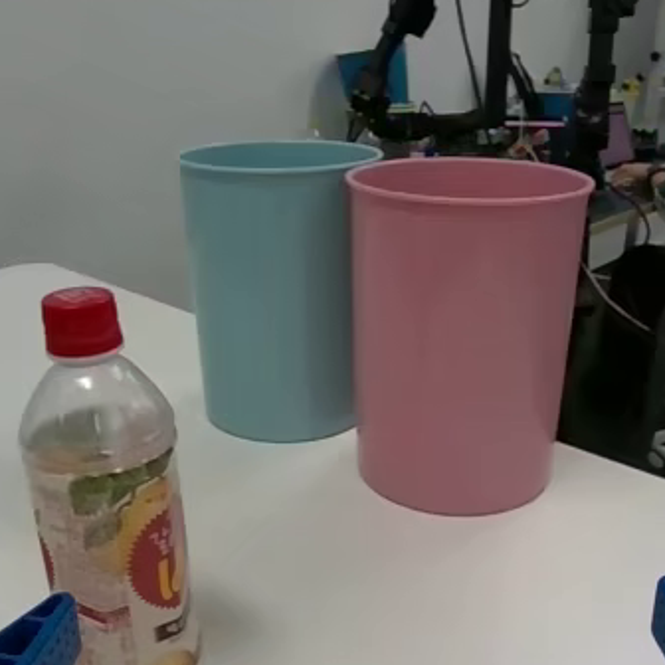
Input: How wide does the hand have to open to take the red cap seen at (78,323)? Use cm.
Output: I'd say 3.0cm.
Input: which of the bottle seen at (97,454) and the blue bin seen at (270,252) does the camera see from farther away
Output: The blue bin is further.
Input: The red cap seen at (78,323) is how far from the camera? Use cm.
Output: The red cap seen at (78,323) sits about 31.6cm away.
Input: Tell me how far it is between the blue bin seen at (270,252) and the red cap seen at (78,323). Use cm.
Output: Around 27.1cm, point to point.
